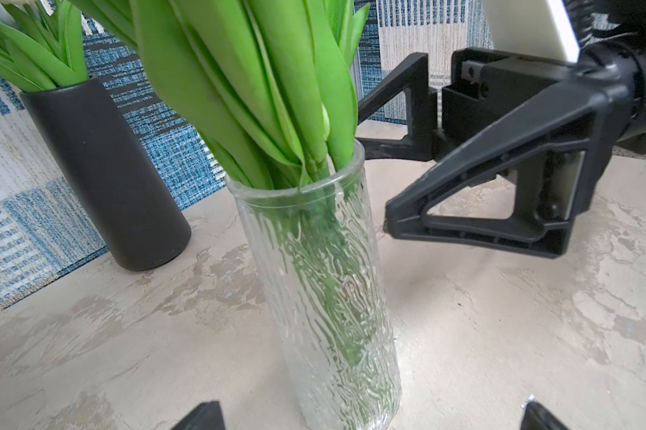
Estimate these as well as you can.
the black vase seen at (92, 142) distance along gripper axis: 29.4 centimeters.
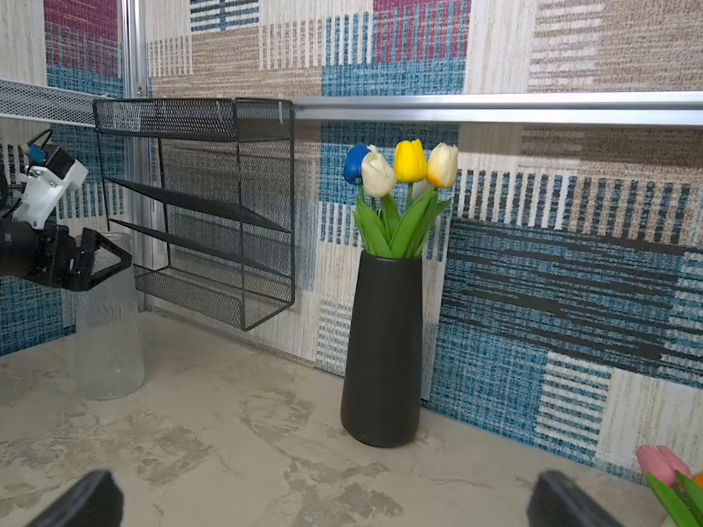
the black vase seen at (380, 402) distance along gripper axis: 31.1 centimeters.
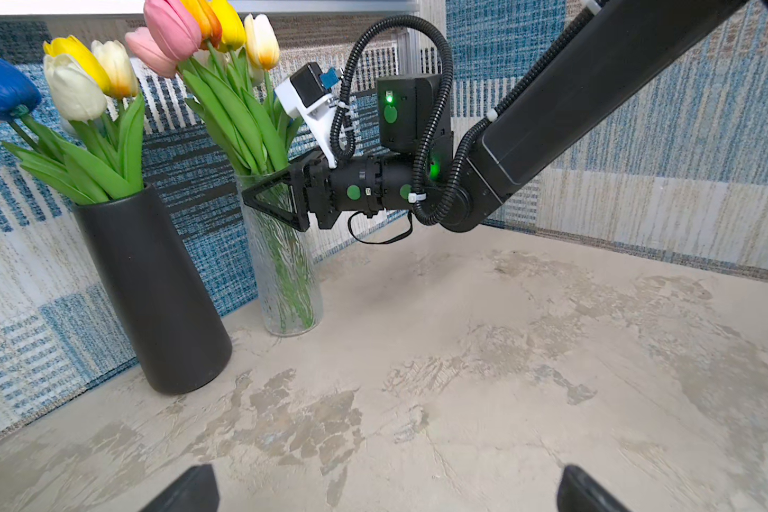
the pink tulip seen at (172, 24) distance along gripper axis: 30.2 centimeters.
